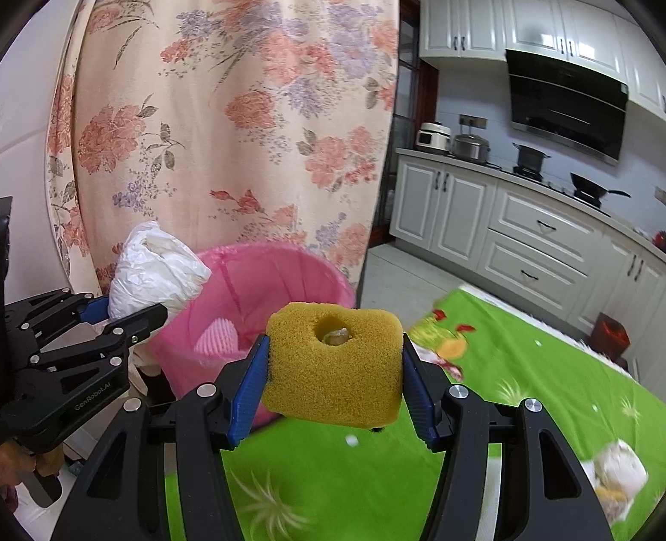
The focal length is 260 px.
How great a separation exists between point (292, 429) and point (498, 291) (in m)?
1.721

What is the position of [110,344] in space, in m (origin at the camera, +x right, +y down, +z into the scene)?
(-0.125, 0.041, 0.105)

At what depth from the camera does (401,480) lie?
16.5 centimetres

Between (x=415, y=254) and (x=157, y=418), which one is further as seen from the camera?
(x=415, y=254)

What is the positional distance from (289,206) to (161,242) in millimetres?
302

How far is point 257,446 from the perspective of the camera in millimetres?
191

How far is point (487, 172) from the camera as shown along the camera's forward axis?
4.309ft

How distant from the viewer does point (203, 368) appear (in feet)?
0.586

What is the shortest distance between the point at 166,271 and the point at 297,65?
423mm

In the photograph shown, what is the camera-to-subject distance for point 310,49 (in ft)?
1.179

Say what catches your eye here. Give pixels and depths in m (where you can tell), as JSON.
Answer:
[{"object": "yellow sponge block", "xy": [335, 369], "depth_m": 0.101}, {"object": "green cartoon cloth", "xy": [523, 378], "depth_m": 0.251}, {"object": "bin", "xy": [266, 292], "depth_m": 0.407}, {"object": "crumpled whitish wad", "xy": [617, 472]}, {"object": "bag", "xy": [155, 267], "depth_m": 0.154}]

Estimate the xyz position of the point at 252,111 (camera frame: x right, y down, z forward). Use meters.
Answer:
(-0.123, -0.244, 0.340)

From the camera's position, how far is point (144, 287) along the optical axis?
0.474 feet

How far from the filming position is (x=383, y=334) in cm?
10.6

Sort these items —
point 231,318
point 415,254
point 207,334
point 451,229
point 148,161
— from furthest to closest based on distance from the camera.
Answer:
point 415,254 > point 451,229 > point 231,318 > point 207,334 > point 148,161

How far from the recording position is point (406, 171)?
1766 millimetres

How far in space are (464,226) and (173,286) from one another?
172.5cm

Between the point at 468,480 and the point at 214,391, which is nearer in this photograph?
the point at 468,480
